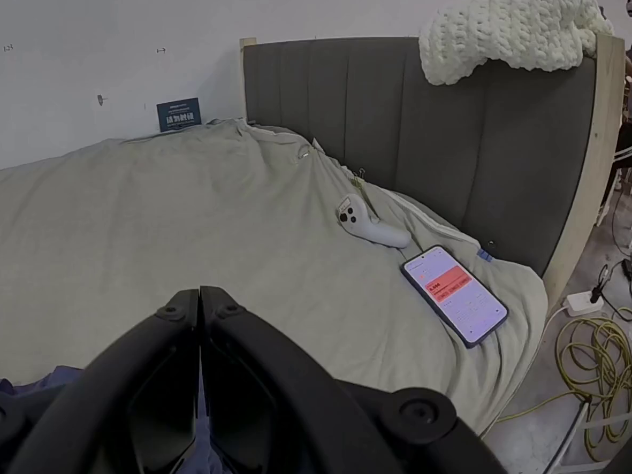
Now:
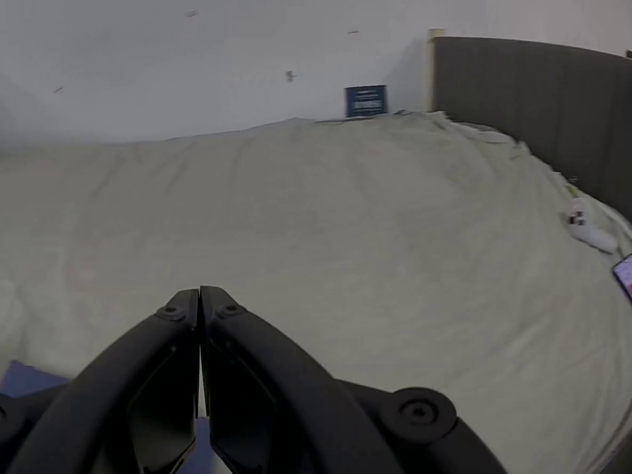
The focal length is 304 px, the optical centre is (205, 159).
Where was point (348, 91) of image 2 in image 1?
[160, 108]
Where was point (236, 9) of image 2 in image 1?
[47, 40]
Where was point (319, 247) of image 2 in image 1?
[59, 265]
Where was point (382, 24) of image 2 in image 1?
[191, 39]
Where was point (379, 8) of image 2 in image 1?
[188, 25]
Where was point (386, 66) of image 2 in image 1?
[199, 79]
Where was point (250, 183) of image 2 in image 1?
[33, 211]
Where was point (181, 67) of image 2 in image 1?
[1, 100]
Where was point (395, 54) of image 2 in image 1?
[206, 67]
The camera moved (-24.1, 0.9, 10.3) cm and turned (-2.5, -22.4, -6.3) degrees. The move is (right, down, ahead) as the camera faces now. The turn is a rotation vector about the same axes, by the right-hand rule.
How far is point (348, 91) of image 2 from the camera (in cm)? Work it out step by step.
Same point in image 1: (160, 108)
Lens distortion: too large to triangulate
Estimated depth ≈ 109.3 cm
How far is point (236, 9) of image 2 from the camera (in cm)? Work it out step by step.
Same point in image 1: (47, 40)
Lens distortion: too large to triangulate
Estimated depth ≈ 104.5 cm
